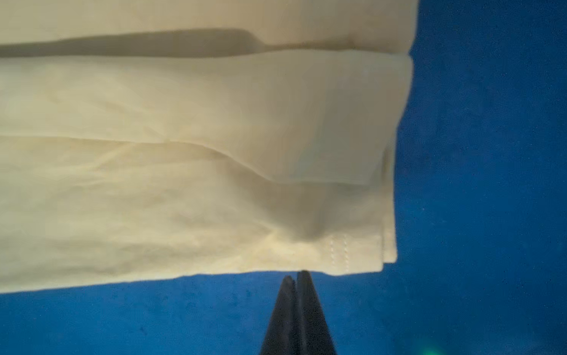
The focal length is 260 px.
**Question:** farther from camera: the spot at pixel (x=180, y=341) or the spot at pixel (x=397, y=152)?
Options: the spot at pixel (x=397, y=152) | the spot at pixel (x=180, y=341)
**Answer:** the spot at pixel (x=180, y=341)

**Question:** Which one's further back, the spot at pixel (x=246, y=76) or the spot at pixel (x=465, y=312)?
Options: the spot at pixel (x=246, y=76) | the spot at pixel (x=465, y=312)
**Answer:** the spot at pixel (x=465, y=312)

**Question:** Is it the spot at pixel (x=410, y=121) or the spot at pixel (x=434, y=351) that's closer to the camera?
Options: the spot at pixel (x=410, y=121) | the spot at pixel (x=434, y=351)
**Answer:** the spot at pixel (x=410, y=121)

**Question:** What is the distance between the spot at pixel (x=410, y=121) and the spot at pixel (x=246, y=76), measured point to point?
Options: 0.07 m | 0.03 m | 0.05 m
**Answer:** 0.07 m

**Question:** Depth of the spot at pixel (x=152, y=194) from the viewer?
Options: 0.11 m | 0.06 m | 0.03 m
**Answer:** 0.11 m

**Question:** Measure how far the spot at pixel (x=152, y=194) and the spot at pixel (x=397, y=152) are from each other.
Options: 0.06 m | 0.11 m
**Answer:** 0.11 m

